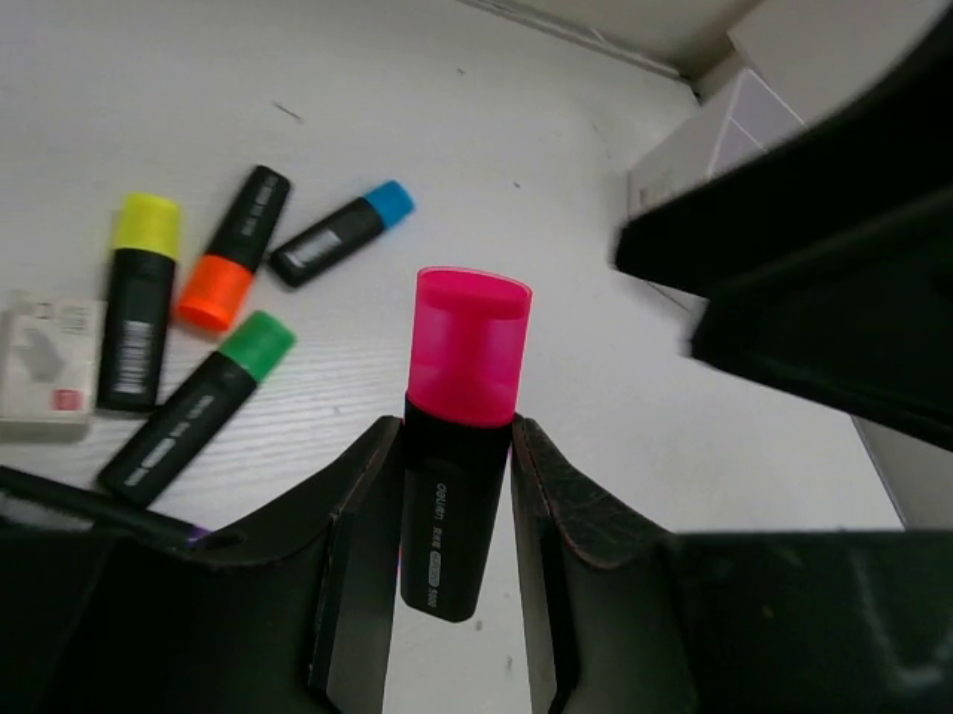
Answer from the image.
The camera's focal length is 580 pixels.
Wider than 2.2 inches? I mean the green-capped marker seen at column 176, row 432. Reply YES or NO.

NO.

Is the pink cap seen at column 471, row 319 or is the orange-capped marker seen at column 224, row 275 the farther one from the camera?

I think the orange-capped marker.

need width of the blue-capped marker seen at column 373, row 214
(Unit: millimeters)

About 24 millimeters across.

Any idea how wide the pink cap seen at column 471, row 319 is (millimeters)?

It's about 25 millimeters across.

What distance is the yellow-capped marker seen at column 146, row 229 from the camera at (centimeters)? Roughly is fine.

That's 27 centimeters.

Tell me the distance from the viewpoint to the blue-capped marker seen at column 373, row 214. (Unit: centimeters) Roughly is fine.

The camera is 35 centimeters from the blue-capped marker seen at column 373, row 214.

